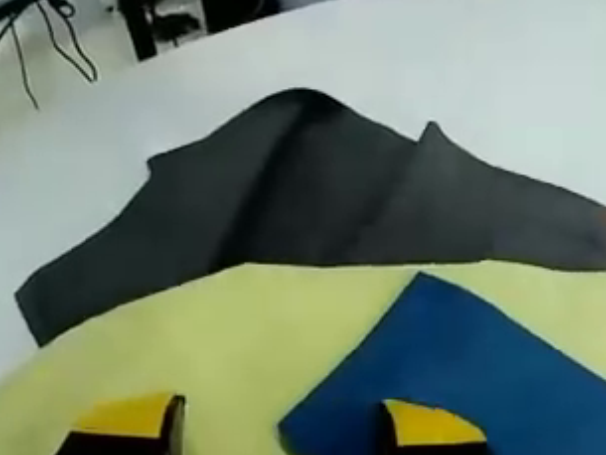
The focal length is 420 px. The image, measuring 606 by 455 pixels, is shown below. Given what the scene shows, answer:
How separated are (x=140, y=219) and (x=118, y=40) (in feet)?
10.971

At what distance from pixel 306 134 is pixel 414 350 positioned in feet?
0.485

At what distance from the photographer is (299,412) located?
5.35 inches

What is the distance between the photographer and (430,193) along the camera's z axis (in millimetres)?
204

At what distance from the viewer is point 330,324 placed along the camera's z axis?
0.162 m

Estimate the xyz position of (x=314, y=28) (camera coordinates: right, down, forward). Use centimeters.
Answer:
(1.5, -20.6, 40.3)

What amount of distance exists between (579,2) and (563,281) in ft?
1.920

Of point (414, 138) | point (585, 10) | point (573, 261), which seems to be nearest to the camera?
point (573, 261)

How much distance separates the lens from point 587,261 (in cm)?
16.6

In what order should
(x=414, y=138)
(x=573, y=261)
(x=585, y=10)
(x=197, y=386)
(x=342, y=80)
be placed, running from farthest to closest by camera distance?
(x=585, y=10) > (x=342, y=80) > (x=414, y=138) > (x=573, y=261) > (x=197, y=386)

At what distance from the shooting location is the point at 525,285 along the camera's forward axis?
0.534 ft

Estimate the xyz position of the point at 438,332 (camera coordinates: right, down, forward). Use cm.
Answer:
(5.2, 4.0, 15.2)

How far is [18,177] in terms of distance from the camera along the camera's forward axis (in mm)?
266

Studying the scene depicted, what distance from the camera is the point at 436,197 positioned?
0.203m

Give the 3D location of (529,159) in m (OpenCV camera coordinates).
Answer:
(0.139, -0.039, 0.227)

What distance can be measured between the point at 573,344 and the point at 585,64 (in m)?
0.320

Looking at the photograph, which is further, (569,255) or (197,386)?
(569,255)

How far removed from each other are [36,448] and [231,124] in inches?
8.17

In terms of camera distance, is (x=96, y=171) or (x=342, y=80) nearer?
(x=96, y=171)

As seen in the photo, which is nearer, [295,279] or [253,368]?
[253,368]

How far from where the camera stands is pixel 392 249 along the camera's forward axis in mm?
185

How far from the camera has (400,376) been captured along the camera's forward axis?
0.142 m

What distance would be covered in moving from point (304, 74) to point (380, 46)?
3.46 inches
